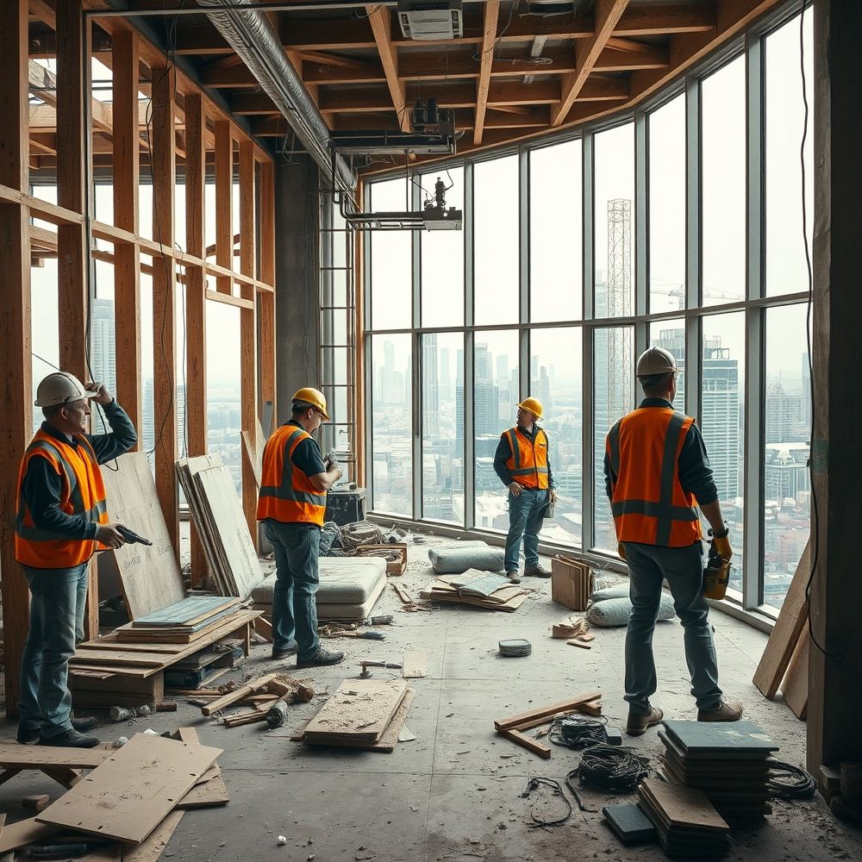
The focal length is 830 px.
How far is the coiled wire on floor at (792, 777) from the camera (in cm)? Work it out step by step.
Edges: (767, 784), (816, 784)
Physical size ≈ 23.1 cm
Size in pixels = 816 − 767 = 49 px
Distance = focal length × physical size / size in pixels = 830 × 23.1 / 49 = 391.3 cm
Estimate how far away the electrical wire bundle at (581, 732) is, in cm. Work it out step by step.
Edges: (548, 732), (607, 732)
Physical size ≈ 32.0 cm
Size in pixels = 607 − 548 = 59 px
Distance = focal length × physical size / size in pixels = 830 × 32.0 / 59 = 450.2 cm
